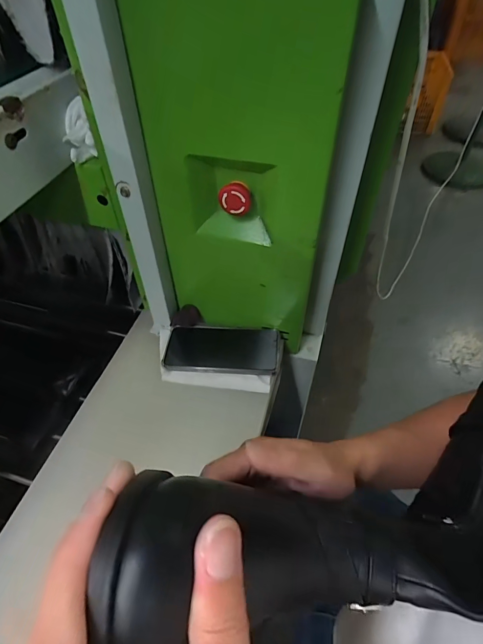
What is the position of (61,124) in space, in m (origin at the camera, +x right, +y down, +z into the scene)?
(-0.195, -0.215, 0.407)

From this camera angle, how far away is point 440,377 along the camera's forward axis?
62.44 inches

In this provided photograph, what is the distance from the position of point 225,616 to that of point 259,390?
373mm

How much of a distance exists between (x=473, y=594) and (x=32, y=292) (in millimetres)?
758

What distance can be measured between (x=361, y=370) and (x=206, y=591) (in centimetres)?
150.6

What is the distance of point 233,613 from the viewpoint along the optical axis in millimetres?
137

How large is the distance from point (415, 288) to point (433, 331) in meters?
0.218

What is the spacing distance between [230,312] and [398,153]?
0.316 metres

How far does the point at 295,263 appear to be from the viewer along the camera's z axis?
1.506 ft

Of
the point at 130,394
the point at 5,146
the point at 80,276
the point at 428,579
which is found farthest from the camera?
the point at 80,276

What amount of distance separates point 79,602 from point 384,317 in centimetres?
165.4

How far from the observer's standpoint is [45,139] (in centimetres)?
39.1

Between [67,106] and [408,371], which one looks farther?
[408,371]

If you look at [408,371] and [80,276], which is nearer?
[80,276]

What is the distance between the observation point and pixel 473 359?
1.425m

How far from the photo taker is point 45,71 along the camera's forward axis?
0.402 m

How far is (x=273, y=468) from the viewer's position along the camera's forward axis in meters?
0.252

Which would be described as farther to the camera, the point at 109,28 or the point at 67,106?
the point at 67,106

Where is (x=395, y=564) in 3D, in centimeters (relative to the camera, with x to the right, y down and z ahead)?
(9.1, 14.4, 22.2)

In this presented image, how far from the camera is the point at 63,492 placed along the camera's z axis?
487 millimetres

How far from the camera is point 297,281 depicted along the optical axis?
484 millimetres

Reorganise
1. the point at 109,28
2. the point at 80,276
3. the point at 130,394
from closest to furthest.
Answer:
1. the point at 109,28
2. the point at 130,394
3. the point at 80,276

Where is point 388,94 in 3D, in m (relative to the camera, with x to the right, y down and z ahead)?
(0.143, -0.222, 0.365)
